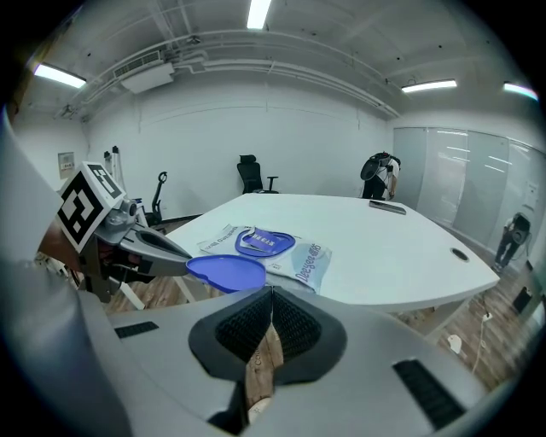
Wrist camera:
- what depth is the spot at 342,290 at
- about 0.15 metres
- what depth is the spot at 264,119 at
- about 2.03 metres
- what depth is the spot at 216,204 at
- about 2.46 metres
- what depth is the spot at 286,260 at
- about 0.17 metres
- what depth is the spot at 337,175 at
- about 2.85 metres
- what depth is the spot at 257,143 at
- about 2.20 metres
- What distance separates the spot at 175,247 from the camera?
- about 0.17 metres
